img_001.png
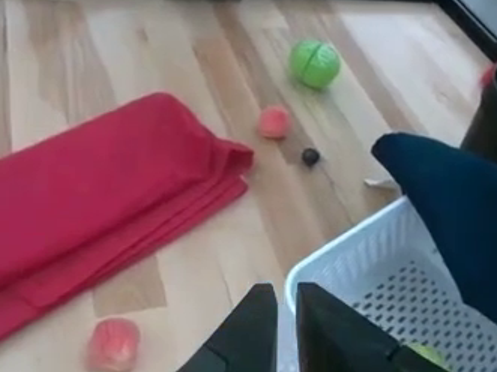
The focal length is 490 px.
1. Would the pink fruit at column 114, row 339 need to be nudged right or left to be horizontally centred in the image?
Right.
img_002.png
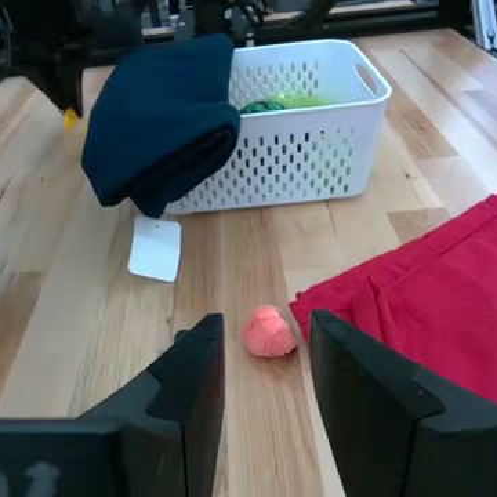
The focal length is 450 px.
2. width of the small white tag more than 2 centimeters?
Yes.
